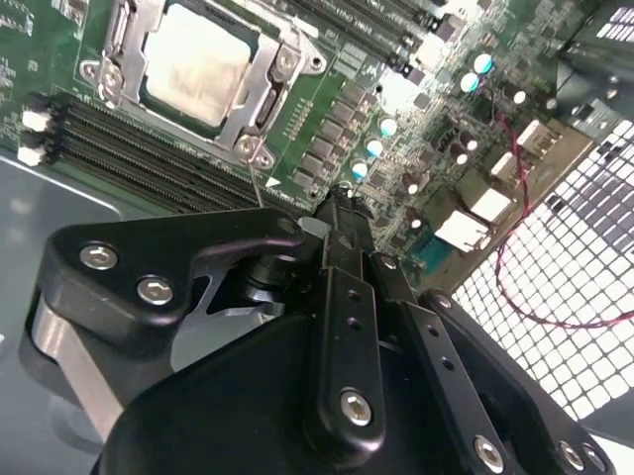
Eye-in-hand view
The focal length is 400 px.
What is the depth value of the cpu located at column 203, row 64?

7.0 in

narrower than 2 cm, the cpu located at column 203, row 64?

No

